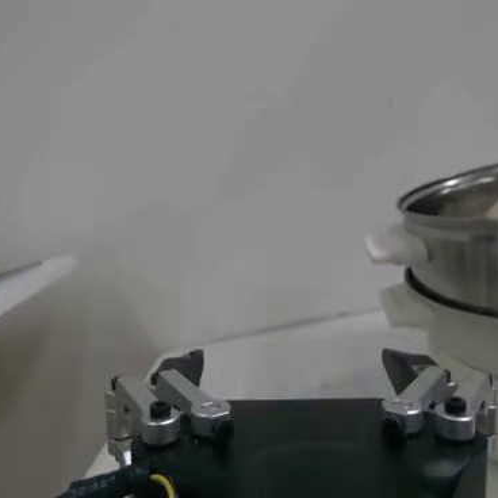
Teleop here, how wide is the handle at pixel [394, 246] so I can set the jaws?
About 46 mm.

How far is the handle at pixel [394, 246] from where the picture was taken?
About 385 mm.

